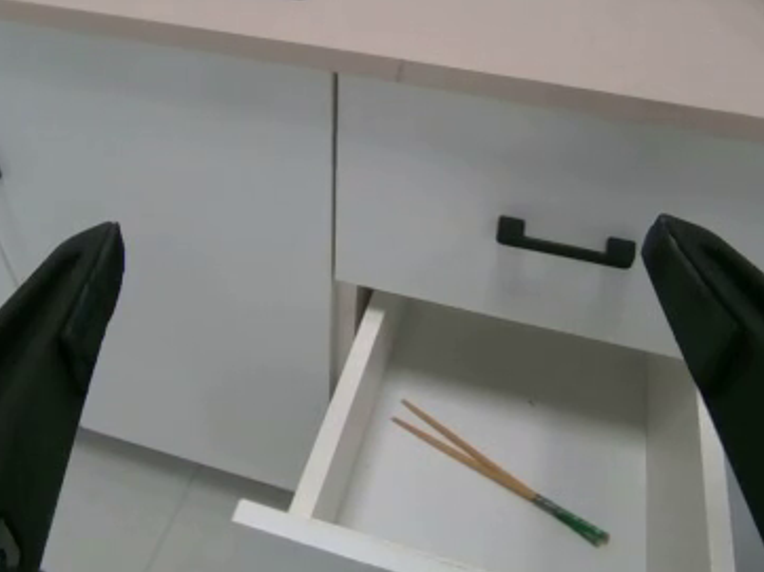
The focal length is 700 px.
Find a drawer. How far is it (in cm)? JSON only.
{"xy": [583, 412], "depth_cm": 75.0}
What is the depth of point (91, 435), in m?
1.079
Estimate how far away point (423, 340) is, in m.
0.806
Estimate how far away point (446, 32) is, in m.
0.488
